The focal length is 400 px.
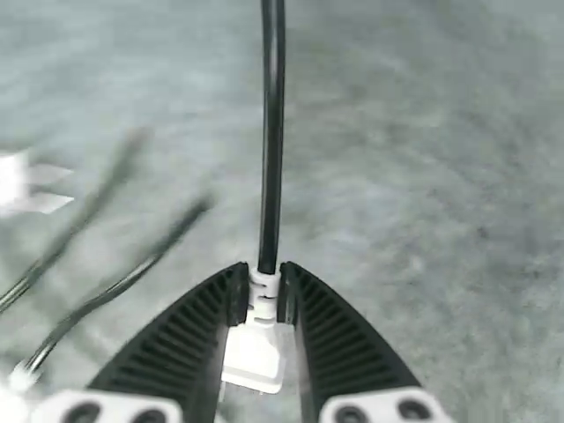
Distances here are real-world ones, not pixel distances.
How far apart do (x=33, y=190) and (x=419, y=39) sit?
0.170 metres

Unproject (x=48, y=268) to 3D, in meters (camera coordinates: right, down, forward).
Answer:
(-0.107, 0.028, 0.187)

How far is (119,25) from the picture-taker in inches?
6.06

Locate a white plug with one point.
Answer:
[256,348]

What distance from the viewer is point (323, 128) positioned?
15.9cm

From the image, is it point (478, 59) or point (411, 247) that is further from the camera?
point (411, 247)

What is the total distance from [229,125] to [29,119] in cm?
8.4

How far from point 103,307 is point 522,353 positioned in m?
0.194

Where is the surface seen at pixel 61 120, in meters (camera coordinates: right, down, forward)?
(-0.090, -0.036, 0.167)

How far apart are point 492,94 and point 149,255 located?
0.155m

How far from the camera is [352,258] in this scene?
6.85 inches

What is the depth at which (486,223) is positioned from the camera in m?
0.164

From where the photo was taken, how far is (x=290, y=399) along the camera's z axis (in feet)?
0.651

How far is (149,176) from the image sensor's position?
17.1 centimetres

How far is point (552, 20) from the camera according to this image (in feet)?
0.464

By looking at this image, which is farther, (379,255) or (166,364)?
(379,255)

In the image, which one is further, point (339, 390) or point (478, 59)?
point (478, 59)

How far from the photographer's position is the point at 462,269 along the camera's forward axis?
171mm
